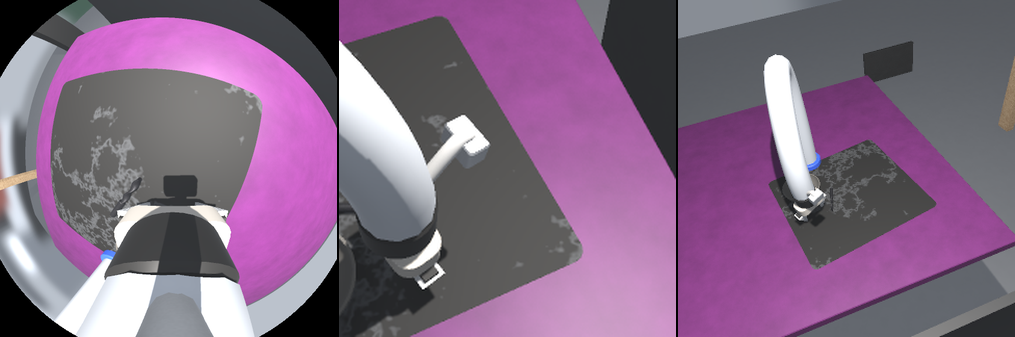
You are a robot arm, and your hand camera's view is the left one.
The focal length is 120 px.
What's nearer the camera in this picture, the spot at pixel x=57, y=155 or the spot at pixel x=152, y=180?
the spot at pixel x=152, y=180
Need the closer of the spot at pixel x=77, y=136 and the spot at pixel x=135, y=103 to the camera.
the spot at pixel x=135, y=103
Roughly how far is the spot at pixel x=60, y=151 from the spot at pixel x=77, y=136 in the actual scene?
0.084 metres
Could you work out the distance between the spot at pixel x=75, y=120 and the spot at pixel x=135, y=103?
0.136 metres
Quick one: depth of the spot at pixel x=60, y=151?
0.194 metres
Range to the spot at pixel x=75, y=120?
0.170 metres
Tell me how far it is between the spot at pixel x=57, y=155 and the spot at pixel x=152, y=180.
0.257 metres
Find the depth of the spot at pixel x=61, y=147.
0.192 metres
